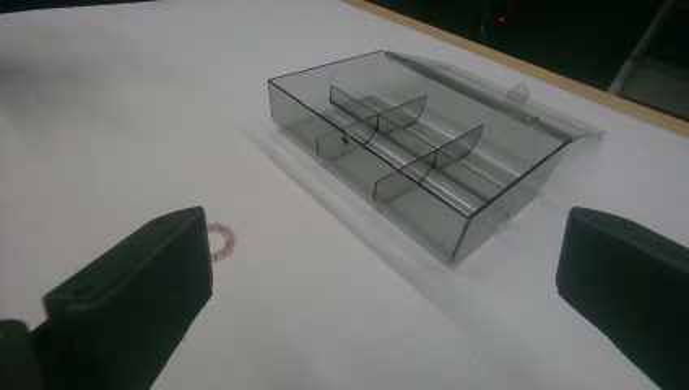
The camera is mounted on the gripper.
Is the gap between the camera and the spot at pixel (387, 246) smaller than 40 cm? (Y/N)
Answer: Y
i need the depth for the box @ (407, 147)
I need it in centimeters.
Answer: 28.0
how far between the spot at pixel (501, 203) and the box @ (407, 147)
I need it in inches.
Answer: 4.0
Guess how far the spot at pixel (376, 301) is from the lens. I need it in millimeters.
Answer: 183
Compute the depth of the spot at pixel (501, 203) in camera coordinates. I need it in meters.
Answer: 0.194
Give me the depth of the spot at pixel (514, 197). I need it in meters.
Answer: 0.209
